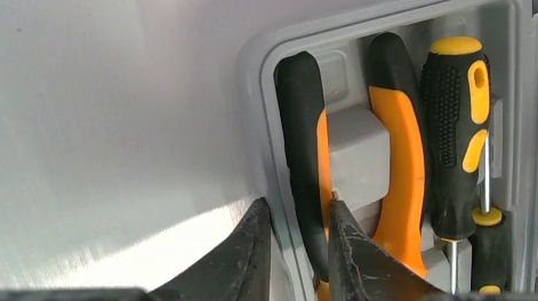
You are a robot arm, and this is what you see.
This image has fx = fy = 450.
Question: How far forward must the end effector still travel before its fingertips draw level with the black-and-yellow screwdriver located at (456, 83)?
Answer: 33 mm

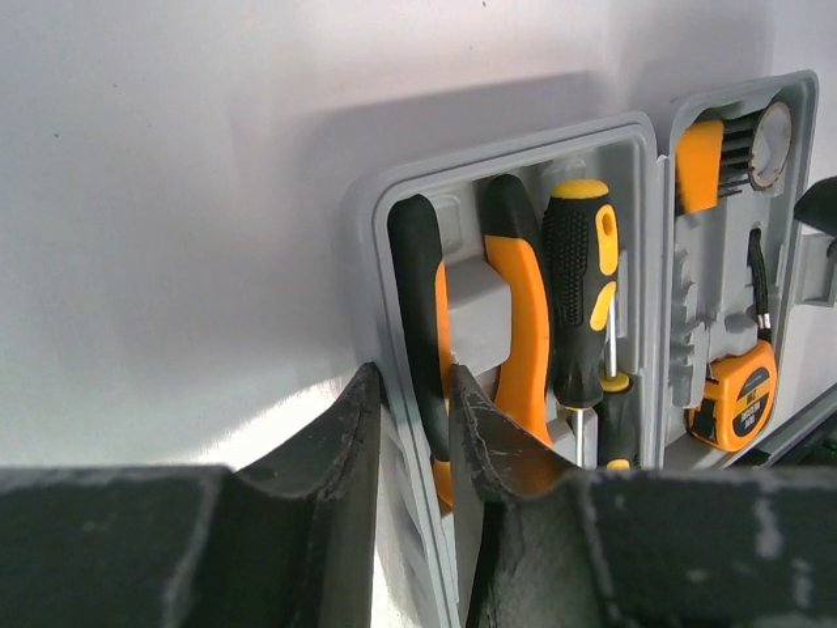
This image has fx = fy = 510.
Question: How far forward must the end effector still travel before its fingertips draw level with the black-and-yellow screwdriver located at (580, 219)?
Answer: 39 mm

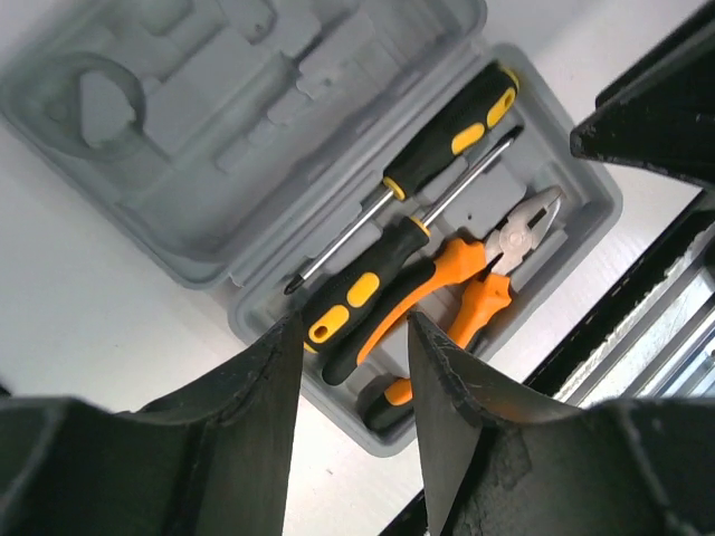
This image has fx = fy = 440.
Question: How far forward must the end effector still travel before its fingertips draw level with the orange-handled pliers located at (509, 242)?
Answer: 77 mm

